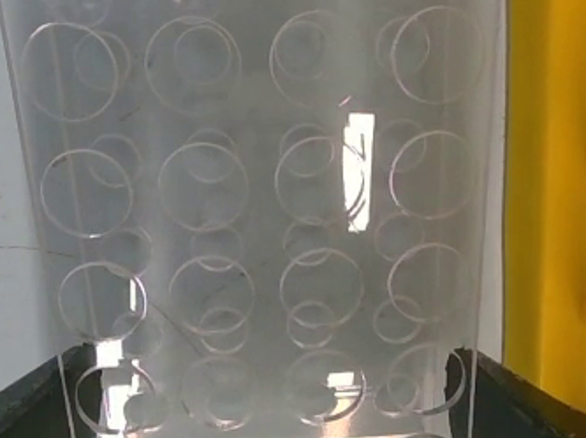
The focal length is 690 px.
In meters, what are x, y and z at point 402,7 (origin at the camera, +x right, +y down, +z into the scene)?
(0.021, -0.040, 0.136)

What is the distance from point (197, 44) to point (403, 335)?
7.3 cm

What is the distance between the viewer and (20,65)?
134mm

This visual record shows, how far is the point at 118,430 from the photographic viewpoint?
147 mm

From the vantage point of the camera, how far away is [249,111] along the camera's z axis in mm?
135

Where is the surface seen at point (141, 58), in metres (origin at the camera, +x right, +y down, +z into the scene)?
(-0.029, -0.030, 0.133)

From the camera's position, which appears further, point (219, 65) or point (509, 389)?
point (219, 65)

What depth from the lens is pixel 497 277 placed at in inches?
6.04

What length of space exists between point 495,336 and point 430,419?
0.080 ft

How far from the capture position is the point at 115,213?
138 mm

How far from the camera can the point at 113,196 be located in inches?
5.42

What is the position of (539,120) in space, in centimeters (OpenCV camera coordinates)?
(4.7, -1.9, 13.4)

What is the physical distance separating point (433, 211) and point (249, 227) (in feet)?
0.126

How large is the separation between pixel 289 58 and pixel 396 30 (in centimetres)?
2.2

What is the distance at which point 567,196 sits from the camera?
0.442 feet

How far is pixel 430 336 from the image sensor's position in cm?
15.0

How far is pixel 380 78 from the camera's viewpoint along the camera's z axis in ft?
0.447

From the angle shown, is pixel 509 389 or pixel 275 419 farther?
pixel 275 419

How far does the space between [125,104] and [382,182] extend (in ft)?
0.173

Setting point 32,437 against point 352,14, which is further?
point 352,14

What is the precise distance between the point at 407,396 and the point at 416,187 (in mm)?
47
